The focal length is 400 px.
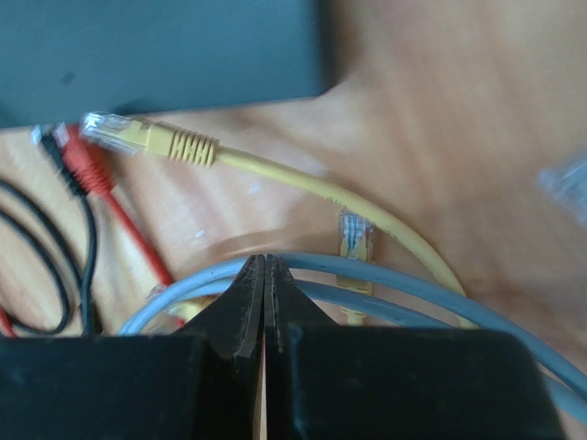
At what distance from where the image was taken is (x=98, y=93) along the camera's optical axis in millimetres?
129

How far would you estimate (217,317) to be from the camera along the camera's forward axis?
0.086 metres

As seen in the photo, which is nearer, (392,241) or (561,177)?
(561,177)

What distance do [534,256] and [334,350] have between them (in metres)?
0.121

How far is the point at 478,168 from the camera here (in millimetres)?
123

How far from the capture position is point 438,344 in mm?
34

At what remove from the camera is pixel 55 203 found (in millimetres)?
207

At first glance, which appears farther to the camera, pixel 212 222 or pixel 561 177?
pixel 212 222

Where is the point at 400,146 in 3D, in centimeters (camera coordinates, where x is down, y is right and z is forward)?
(-2.4, 3.4, 12.8)

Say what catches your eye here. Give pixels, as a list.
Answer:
- yellow cable [186, 145]

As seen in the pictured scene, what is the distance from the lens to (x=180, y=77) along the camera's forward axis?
0.380 feet

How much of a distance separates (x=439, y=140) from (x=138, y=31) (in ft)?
0.317

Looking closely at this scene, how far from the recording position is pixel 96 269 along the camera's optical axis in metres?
0.220

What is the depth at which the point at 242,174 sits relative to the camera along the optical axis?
0.155 m

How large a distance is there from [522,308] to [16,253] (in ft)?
0.926

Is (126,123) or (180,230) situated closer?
(126,123)

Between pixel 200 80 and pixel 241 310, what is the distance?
68mm

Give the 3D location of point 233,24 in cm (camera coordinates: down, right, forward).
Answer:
(-5.2, -1.6, 10.3)
